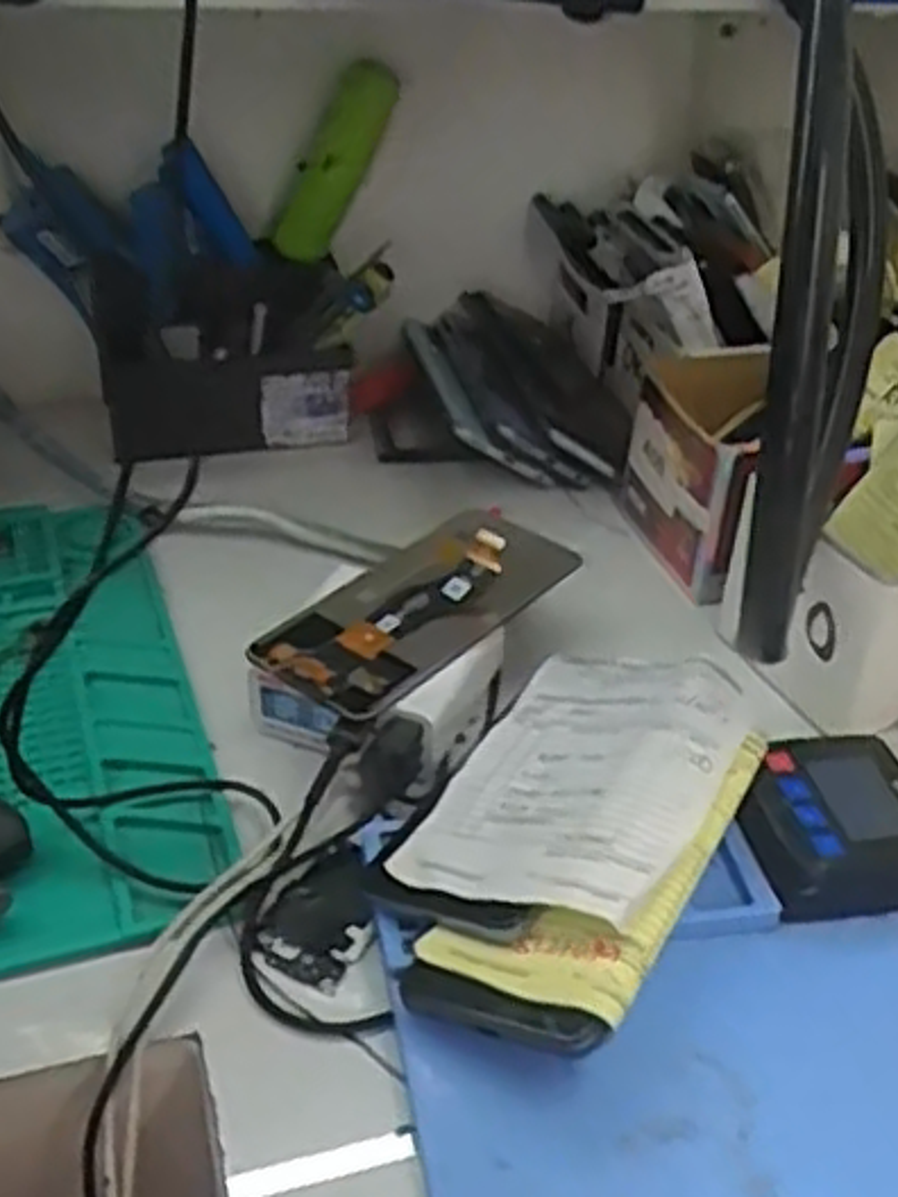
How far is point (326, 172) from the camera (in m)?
0.72
